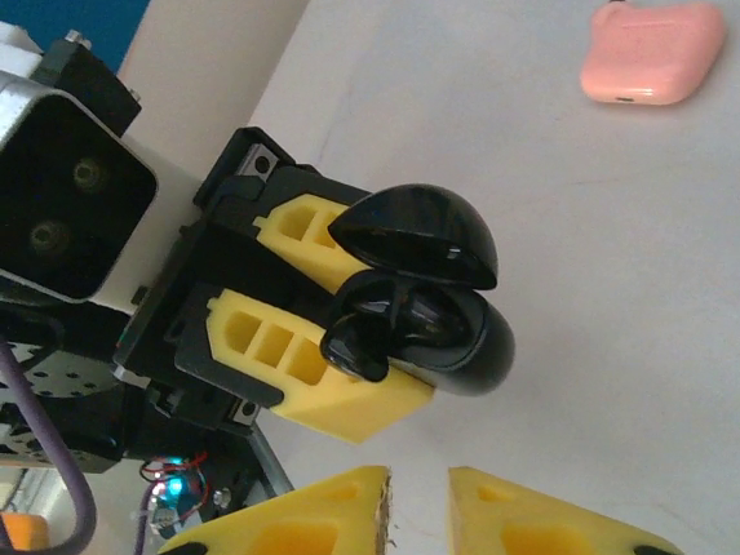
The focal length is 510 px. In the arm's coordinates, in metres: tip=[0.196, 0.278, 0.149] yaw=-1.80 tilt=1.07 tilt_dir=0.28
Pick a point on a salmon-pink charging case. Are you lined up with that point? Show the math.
Salmon-pink charging case: at (652, 56)
Spot straight below the gripper: (663, 510)
Gap right in the image: about 0.037 m (measured parallel to the ground, though from here the point appears left of the landing spot)
Gap up in the image: about 0.187 m
Image right, in the arm's axes = (cos(yaw), sin(yaw)) = (cos(-1.80), sin(-1.80)) = (-0.227, -0.974)
Image up, in the arm's axes = (-sin(yaw), cos(yaw)) = (0.974, -0.227)
Move = gap right * image right + gap up * image up = 0.037 * (-0.227, -0.974) + 0.187 * (0.974, -0.227) = (0.174, -0.078) m
Goal = tip + move = (0.196, 0.278) + (0.174, -0.078) = (0.370, 0.200) m
Distance to move = sqrt(0.174^2 + (-0.078)^2) = 0.191 m
Lined up (within 0.02 m)? 0.191 >= 0.02, so no
